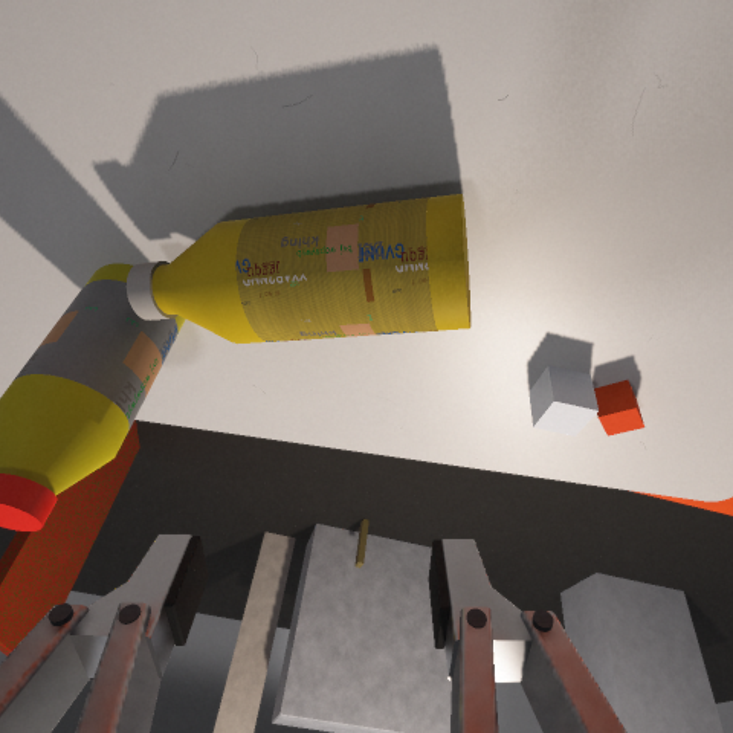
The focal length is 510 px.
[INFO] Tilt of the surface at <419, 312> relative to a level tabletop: 3 deg
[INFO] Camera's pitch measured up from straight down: 49 deg
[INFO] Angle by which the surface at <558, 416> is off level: 0 deg
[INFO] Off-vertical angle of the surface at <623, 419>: 88 deg
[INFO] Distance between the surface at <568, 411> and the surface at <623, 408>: 0.04 meters
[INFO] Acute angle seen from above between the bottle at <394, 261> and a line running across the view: 12 deg
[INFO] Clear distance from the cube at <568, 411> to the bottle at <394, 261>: 0.09 meters
